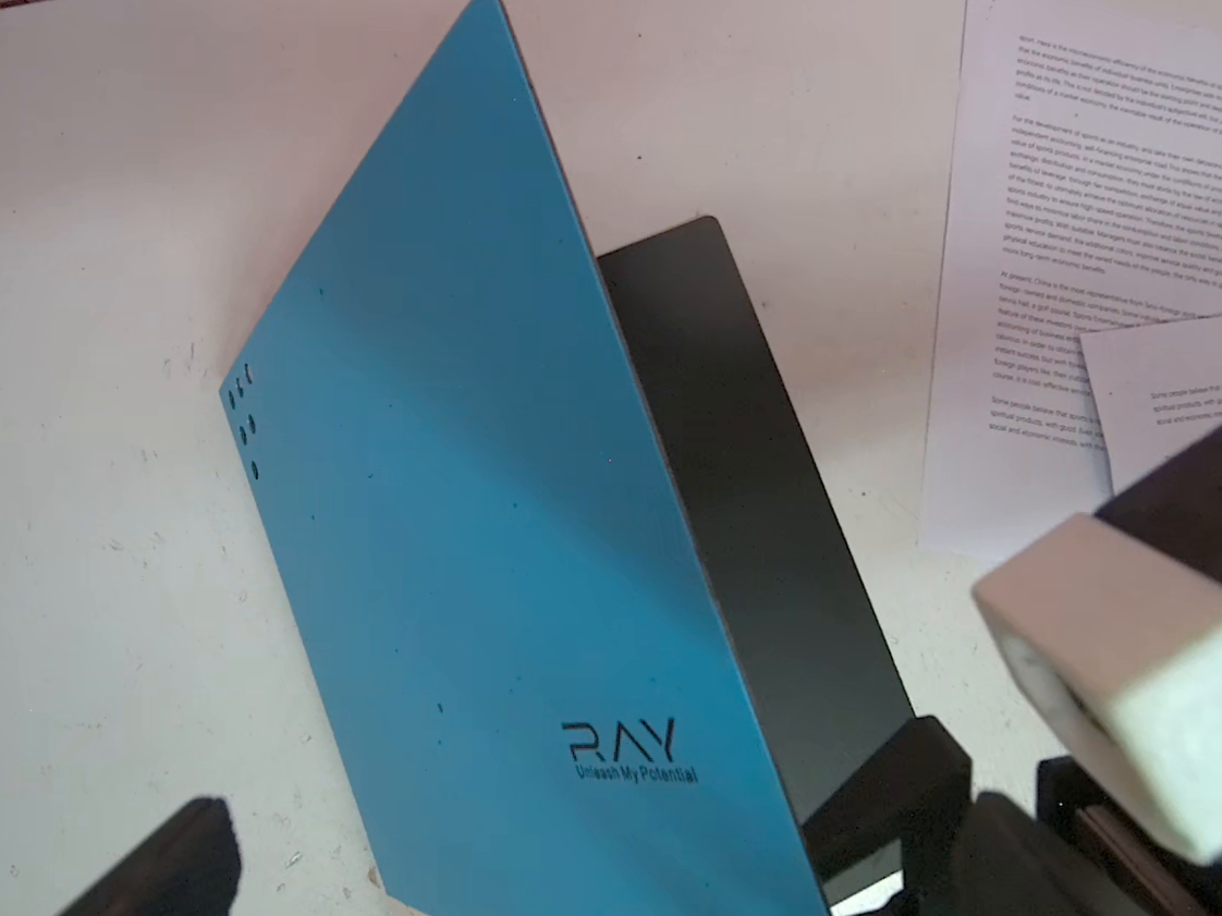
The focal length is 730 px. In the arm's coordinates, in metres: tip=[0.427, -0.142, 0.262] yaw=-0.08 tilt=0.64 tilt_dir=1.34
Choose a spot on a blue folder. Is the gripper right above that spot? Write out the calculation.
Blue folder: pixel (566, 784)
Where the gripper would land: (536, 722)
Offset right in the image ~ 0.007 m
Offset up in the image ~ -0.013 m
Image right, in the arm's axes = (cos(yaw), sin(yaw)) = (cos(-0.08), sin(-0.08)) = (0.997, -0.080)
Image up, in the arm's axes = (-sin(yaw), cos(yaw)) = (0.080, 0.997)
Move = offset right * image right + offset up * image up = 0.007 * (0.997, -0.080) + (-0.013) * (0.080, 0.997) = (0.006, -0.014) m
Goal = tip + move = (0.427, -0.142) + (0.006, -0.014) = (0.433, -0.156) m
Distance to move = sqrt(0.006**2 + (-0.014)**2) = 0.015 m
Lined up (within 0.02 m)? 0.015 < 0.02, so yes
